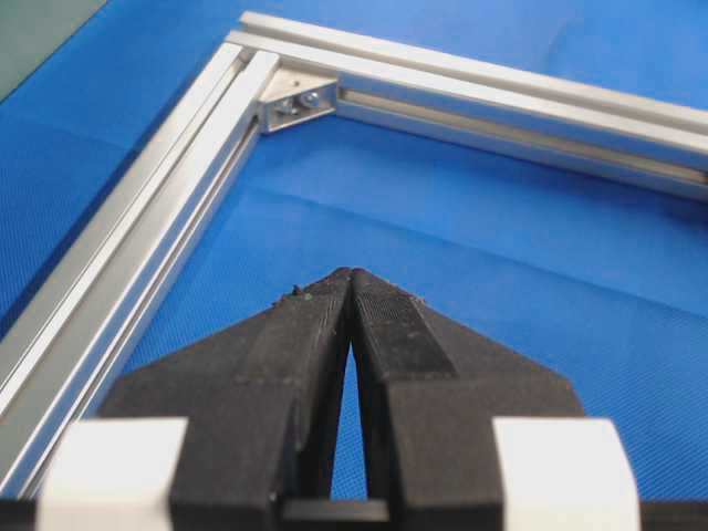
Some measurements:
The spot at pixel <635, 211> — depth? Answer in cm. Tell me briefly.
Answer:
That's 31.8 centimeters.
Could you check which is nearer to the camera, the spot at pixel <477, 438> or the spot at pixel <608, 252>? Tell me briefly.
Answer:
The spot at pixel <477, 438>, by the look of it.
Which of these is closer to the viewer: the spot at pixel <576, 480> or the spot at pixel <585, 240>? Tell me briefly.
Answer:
The spot at pixel <576, 480> is closer to the camera.
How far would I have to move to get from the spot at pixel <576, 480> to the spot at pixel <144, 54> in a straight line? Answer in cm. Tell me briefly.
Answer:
Approximately 35.4 centimeters.
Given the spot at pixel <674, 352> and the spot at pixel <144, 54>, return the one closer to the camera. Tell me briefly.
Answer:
Going with the spot at pixel <674, 352>.
